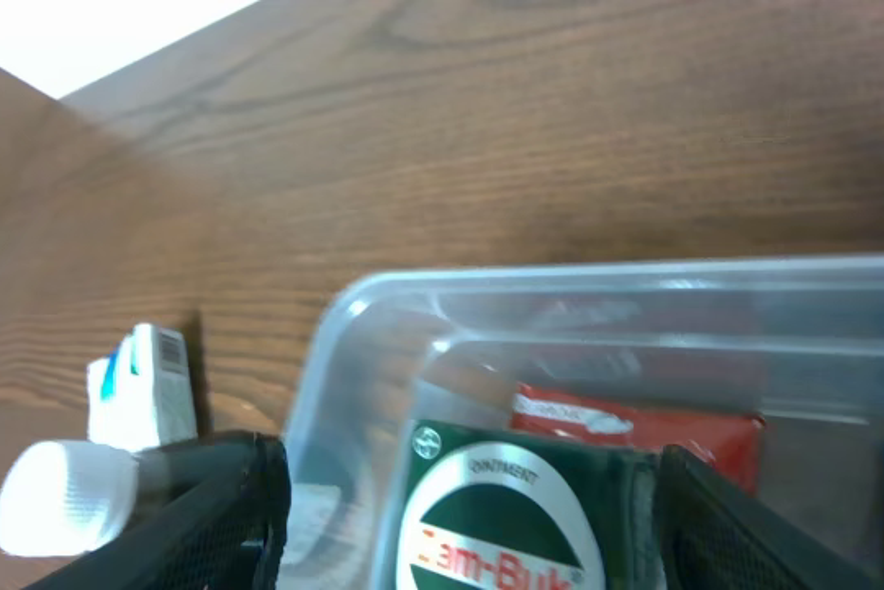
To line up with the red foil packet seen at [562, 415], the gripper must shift right.
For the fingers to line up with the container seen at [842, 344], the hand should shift 78mm right.
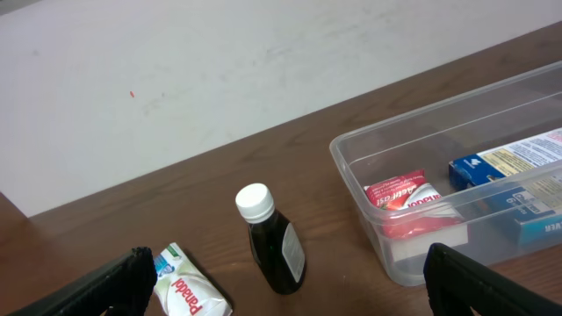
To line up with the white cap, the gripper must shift left.
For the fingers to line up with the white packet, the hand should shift 89mm left.
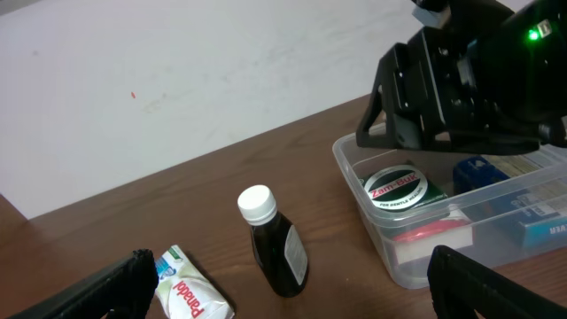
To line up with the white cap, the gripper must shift left.
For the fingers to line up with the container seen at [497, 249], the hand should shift 170mm right.
